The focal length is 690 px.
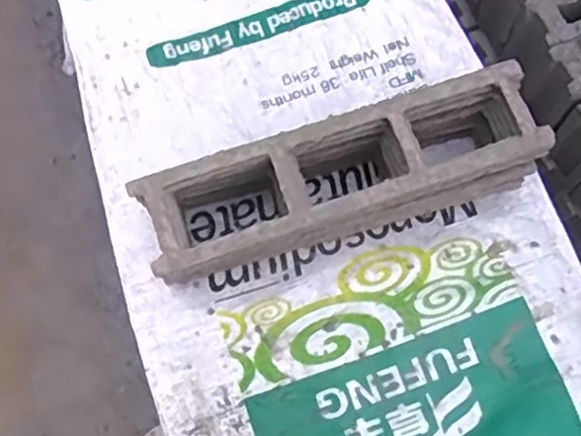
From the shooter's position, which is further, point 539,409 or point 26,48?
point 26,48

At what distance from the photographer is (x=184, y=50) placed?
82.1 cm

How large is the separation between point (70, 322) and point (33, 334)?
0.08 meters

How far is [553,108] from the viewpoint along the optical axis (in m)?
1.16

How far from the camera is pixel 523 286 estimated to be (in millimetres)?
710

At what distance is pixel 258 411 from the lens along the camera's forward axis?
2.247ft

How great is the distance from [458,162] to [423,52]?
0.23 meters

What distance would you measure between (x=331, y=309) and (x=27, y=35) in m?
1.29

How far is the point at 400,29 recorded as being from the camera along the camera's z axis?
0.82 m

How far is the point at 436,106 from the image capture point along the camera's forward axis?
26.36 inches

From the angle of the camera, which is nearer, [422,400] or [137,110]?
[422,400]

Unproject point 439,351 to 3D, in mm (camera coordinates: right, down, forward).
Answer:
(150, 134, 694)

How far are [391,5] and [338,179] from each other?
0.766 feet

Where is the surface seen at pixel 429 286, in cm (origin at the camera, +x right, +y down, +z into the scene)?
(14.3, 7.0, 71.0)

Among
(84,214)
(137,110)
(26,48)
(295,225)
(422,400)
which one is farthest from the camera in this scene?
(26,48)

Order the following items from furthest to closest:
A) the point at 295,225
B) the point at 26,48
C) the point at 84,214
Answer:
1. the point at 26,48
2. the point at 84,214
3. the point at 295,225

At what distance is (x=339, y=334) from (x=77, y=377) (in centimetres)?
86.2

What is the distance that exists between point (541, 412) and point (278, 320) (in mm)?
272

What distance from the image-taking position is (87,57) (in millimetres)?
819

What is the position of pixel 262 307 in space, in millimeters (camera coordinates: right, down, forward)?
(-29, 92, 709)

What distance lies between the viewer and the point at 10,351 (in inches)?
55.71

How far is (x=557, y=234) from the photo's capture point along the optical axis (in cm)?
73.3

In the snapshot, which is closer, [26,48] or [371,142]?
[371,142]
